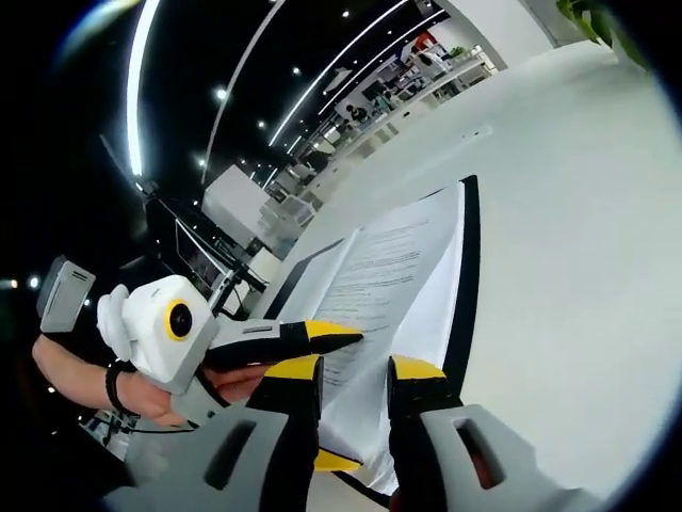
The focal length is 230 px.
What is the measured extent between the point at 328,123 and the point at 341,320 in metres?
5.349

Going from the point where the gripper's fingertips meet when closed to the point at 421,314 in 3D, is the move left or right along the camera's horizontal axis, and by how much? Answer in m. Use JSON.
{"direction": "right", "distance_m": 0.048}

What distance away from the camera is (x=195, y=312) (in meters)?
0.128

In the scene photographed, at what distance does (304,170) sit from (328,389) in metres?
4.887

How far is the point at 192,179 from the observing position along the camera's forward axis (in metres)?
3.422

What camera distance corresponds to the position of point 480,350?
0.110m

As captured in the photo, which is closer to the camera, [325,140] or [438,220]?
[438,220]

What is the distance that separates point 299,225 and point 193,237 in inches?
123.32

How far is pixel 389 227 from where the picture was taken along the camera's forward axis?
0.292 meters

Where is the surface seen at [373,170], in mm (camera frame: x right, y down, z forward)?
(78, -294, 688)

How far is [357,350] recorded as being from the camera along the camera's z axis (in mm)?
179

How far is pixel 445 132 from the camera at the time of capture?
1.363 ft

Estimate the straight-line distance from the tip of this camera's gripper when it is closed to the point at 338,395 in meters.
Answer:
0.053

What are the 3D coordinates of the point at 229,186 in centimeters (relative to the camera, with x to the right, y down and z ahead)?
(-257.4, -160.4, 416.5)

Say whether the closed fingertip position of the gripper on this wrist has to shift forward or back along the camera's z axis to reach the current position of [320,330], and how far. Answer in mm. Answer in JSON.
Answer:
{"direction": "forward", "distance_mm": 56}

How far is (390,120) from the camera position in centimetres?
197.7

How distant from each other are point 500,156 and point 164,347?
36.7 cm

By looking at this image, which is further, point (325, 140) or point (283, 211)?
point (325, 140)

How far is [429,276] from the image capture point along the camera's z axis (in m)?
0.177

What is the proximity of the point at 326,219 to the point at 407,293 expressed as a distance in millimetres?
552

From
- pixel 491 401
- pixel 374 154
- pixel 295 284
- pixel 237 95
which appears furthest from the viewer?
pixel 237 95

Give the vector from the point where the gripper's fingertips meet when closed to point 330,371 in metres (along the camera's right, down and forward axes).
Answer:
(-0.020, 0.037, 0.057)

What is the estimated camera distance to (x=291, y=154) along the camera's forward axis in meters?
4.782

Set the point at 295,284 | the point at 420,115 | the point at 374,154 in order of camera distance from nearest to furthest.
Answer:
the point at 295,284 → the point at 374,154 → the point at 420,115

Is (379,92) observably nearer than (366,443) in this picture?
No

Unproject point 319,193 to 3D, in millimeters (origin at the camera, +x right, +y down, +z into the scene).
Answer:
(-409, -909, 2938)

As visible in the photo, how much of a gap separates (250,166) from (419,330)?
5.537 m
